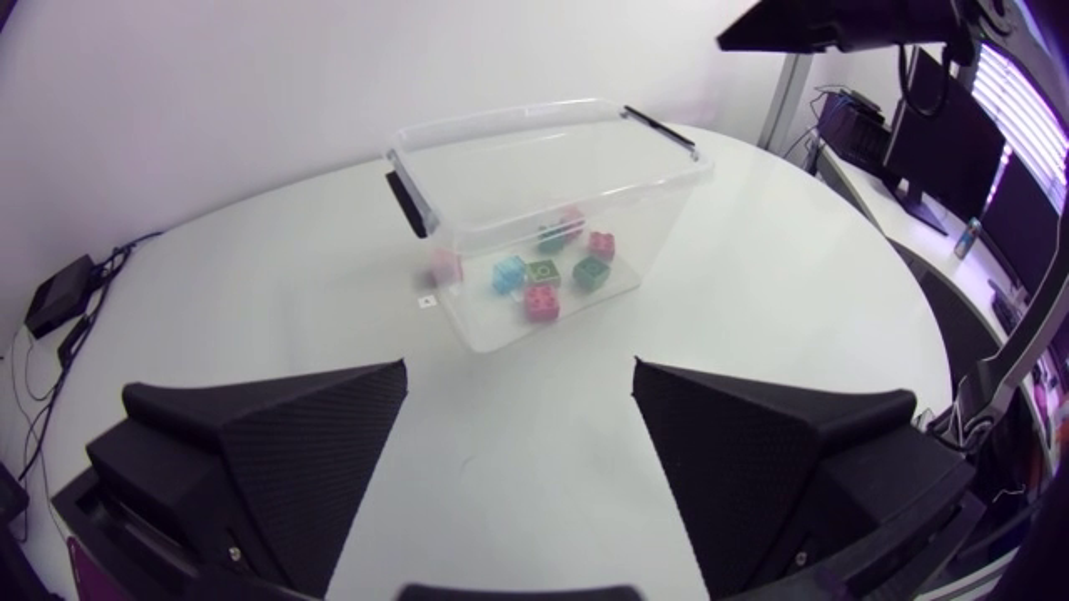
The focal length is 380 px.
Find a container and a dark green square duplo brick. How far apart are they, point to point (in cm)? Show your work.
Container: at (543, 189), depth ≈ 44.0 cm
Dark green square duplo brick: at (592, 269), depth ≈ 35.9 cm
Gap across the image ≈ 10.4 cm
Depth gap = 44.0 − 35.9 = 8.1 cm
Distance = √(gap across the image² + depth gap²) = √(10.4² + 8.1²) = 13.2 cm
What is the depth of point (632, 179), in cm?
43.3
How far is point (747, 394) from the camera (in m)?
0.059
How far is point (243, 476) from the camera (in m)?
0.039
